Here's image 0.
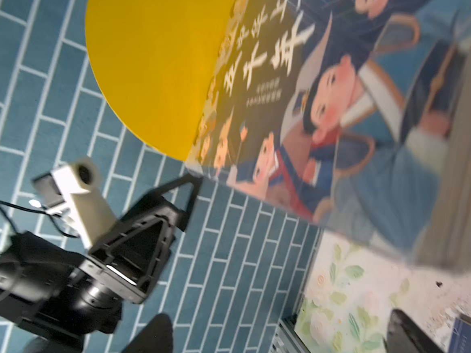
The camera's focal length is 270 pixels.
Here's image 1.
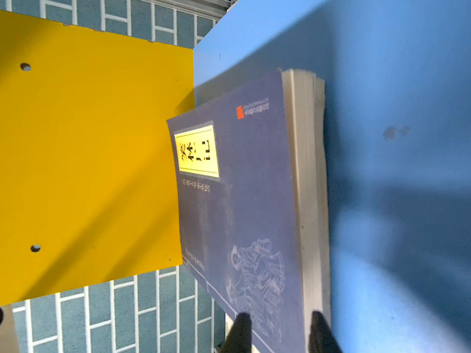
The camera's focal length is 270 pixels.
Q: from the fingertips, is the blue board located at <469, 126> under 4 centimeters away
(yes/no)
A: no
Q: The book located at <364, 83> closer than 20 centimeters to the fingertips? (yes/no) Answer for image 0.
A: yes
